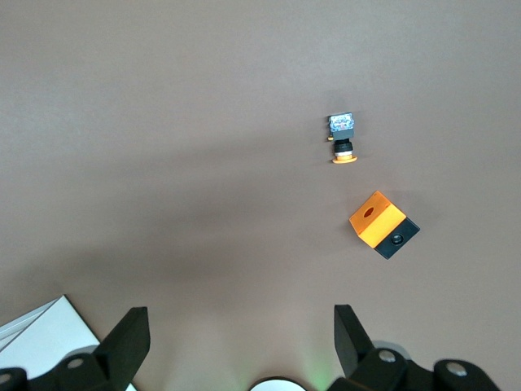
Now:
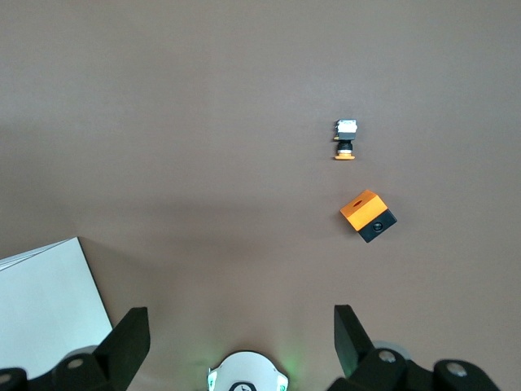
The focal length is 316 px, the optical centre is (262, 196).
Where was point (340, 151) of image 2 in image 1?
[338, 154]
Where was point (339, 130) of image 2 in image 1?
[333, 129]
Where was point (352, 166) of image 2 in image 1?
[355, 167]
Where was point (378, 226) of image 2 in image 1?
[397, 238]
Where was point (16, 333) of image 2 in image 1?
out of view
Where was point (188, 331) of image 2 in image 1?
[206, 367]
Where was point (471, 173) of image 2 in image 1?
[504, 149]
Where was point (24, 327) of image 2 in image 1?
out of view
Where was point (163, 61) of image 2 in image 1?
[104, 83]
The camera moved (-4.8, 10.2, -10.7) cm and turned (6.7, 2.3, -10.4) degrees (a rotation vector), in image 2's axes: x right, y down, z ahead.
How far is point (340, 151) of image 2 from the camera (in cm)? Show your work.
In image 1: (338, 154)
Lens distortion: small
Without the rotation = (338, 154) rotated by (-6.7, -2.3, 10.4) degrees = (327, 204)
Disparity in y = 204 − 151 = 53 px
Pixels from centre = 204 − 196 = 8 px
Depth = (focal length × move down − pixels from centre × move ahead) / disparity = (316 × 10.2 − 8 × (-10.7)) / 53 = (3223.2 − (-85.6)) / 53 = 3308.8 / 53 = 62.4 cm
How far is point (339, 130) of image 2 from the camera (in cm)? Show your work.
In image 1: (333, 129)
Lens distortion: small
Without the rotation = (333, 129) rotated by (-6.7, -2.3, 10.4) degrees = (326, 179)
Disparity in y = 179 − 130 = 49 px
Pixels from centre = 179 − 196 = -17 px
Depth = (focal length × move down − pixels from centre × move ahead) / disparity = (316 × 10.2 − (-17) × (-10.7)) / 49 = (3223.2 − 181.9) / 49 = 3041.3 / 49 = 62.1 cm
